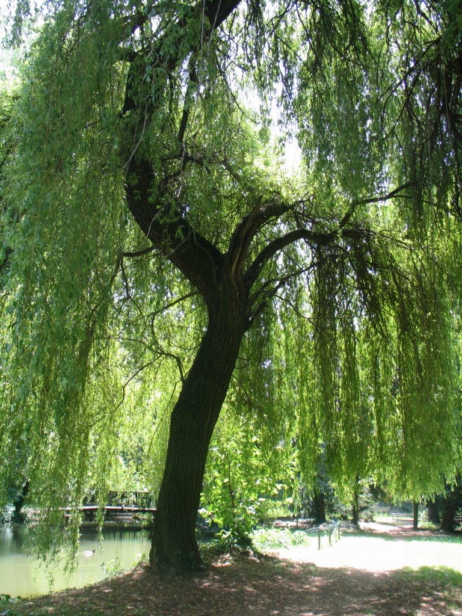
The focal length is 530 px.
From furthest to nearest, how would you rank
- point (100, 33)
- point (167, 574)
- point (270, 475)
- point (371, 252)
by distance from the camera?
point (270, 475) > point (371, 252) > point (167, 574) > point (100, 33)

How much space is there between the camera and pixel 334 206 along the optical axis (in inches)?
224

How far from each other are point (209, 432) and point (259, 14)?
13.5 ft

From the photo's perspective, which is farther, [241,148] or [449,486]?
[449,486]

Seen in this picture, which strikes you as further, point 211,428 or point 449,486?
point 449,486

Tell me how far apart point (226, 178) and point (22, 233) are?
3018 mm

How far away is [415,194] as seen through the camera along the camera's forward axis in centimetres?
449

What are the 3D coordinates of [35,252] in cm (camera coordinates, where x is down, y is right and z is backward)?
(-34, -119, -324)

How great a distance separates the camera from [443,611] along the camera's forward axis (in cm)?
450

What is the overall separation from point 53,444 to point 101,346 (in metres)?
1.03

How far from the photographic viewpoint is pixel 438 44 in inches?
146

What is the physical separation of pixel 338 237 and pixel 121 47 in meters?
3.22

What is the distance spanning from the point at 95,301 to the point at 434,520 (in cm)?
1788

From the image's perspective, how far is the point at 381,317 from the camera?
6.11 metres

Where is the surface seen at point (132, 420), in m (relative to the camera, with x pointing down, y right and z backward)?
(1.47, -1.30, -6.99)

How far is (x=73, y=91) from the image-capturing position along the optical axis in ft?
11.8

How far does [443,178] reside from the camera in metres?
4.23

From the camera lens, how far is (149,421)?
7328 millimetres

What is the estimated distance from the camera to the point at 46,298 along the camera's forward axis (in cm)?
330

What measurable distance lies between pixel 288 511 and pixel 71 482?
6.12m

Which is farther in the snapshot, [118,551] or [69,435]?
[118,551]

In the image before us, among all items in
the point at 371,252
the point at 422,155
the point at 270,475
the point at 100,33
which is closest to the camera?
the point at 100,33

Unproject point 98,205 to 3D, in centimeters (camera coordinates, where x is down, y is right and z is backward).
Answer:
(-69, -88, -357)
